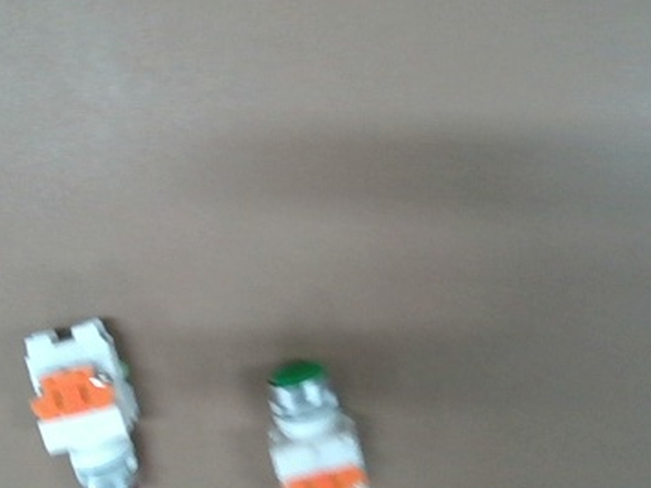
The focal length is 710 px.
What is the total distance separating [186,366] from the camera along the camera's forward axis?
12.82 inches

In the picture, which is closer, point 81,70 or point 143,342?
point 81,70

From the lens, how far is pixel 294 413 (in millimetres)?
307

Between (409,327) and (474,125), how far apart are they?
0.310 feet

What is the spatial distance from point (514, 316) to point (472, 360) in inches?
1.10

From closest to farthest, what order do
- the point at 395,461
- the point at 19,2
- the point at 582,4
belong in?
the point at 19,2 < the point at 582,4 < the point at 395,461

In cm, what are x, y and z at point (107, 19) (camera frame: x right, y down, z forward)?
(-9.3, -9.5, 29.9)

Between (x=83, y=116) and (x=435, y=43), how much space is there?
15.5cm

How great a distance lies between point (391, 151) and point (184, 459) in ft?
0.571

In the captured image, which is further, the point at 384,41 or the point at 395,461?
the point at 395,461

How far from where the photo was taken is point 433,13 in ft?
1.020

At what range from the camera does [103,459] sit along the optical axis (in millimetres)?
304

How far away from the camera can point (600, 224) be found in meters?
0.332

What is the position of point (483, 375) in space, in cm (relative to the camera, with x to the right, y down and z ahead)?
(7.4, 6.2, 33.8)

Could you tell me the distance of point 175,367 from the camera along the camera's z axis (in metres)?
0.325

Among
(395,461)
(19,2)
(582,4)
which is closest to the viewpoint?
(19,2)

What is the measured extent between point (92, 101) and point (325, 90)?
10.1 centimetres

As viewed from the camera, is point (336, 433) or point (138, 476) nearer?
point (336, 433)

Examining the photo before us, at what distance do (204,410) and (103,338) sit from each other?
6.0cm

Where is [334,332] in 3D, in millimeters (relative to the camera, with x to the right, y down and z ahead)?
(4, 41, 329)

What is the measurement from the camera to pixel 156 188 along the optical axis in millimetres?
312

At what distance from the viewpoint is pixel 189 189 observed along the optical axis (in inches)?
12.33

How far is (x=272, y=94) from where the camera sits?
310 millimetres
